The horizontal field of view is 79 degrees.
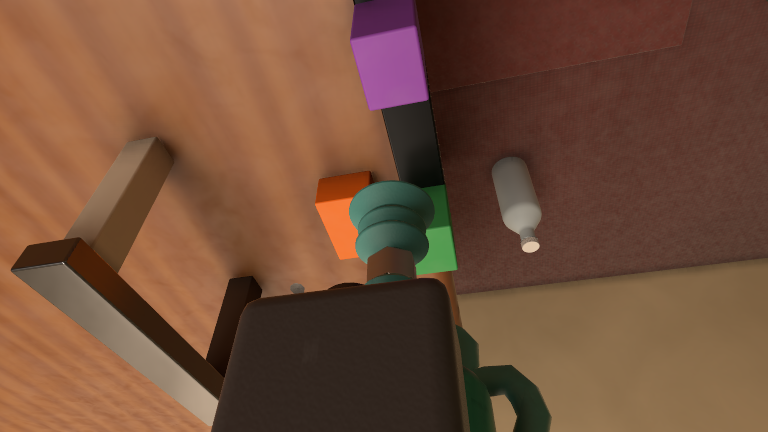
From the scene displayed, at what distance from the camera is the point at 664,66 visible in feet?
3.681

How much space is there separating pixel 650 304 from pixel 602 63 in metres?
0.920

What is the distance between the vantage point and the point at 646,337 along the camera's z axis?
1530 mm

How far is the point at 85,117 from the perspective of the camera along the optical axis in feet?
1.268

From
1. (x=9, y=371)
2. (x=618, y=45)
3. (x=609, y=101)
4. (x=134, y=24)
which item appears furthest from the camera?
(x=609, y=101)

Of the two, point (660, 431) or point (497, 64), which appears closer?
point (497, 64)

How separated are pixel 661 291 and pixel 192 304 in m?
1.611

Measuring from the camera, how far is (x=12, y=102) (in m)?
0.377

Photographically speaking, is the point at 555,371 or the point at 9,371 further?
the point at 555,371

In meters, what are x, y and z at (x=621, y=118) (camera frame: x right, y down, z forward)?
(0.627, -0.257, 1.227)

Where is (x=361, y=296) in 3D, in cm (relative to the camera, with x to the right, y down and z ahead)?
(-0.3, 1.1, 6.6)

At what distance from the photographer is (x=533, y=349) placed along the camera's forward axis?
1585mm

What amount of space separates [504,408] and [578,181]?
0.744m

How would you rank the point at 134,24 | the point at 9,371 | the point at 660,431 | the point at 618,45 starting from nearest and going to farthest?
the point at 134,24 < the point at 9,371 < the point at 618,45 < the point at 660,431

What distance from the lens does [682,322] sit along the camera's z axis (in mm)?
1539

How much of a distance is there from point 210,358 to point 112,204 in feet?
0.662

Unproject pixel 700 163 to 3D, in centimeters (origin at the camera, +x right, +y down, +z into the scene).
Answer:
(90.8, -15.1, 133.4)

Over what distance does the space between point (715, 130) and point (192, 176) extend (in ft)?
4.473

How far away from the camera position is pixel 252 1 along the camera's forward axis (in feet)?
1.047

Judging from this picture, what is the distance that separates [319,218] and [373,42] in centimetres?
23.3

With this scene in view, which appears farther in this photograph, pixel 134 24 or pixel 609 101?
pixel 609 101

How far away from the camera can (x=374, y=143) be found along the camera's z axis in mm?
404

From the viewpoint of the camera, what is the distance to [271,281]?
0.547 meters
